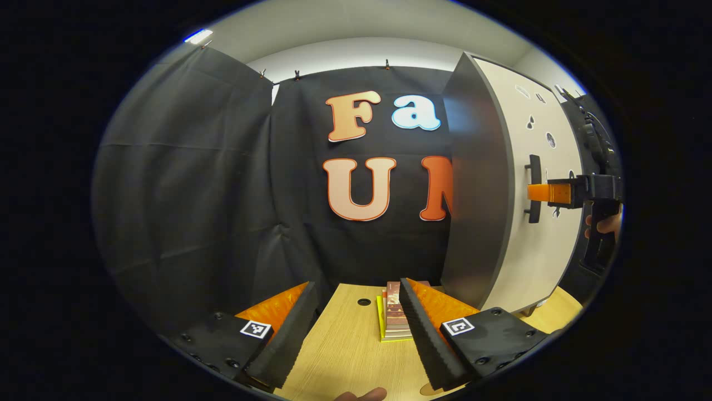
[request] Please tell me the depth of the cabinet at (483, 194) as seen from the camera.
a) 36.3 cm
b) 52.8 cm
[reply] a
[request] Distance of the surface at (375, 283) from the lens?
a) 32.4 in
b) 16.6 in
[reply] a
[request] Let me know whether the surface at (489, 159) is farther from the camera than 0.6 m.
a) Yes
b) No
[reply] b
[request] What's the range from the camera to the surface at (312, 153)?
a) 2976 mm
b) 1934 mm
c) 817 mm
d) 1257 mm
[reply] c
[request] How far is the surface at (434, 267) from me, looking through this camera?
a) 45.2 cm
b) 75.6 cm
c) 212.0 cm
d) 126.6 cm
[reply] b
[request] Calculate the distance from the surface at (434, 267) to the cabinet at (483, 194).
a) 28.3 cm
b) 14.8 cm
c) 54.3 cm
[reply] c
